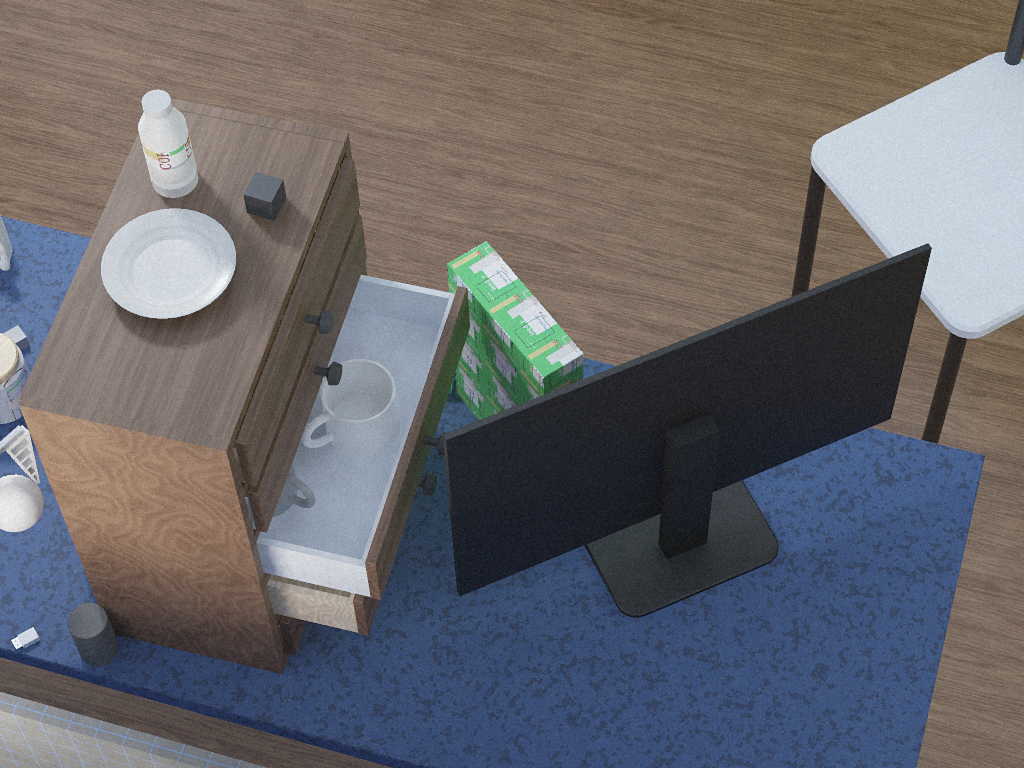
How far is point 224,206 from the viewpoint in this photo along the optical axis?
236.6 centimetres

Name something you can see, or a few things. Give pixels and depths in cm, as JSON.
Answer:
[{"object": "cylinder", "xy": [93, 634], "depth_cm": 259.0}, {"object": "bottle", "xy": [167, 146], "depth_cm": 230.0}]

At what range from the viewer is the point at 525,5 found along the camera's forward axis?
4.326 meters

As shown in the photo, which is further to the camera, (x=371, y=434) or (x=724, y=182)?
(x=724, y=182)

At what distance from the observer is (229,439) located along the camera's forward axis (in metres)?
2.207

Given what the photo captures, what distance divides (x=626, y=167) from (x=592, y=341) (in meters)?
0.397

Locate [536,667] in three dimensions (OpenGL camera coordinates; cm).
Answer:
(3.0, -34.3, -264.4)

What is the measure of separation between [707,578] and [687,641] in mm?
86

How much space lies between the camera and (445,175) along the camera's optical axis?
410.3 cm

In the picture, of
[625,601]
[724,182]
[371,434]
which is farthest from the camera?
[724,182]

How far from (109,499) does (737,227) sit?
1911 mm

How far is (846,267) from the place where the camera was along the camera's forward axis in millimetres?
3972

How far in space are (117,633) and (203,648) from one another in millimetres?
115

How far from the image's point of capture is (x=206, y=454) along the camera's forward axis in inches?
87.27

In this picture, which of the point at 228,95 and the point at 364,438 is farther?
the point at 228,95

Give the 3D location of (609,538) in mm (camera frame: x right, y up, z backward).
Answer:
(121, -192, -2725)

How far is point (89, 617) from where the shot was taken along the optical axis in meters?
2.602

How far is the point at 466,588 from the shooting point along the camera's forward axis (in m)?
2.595
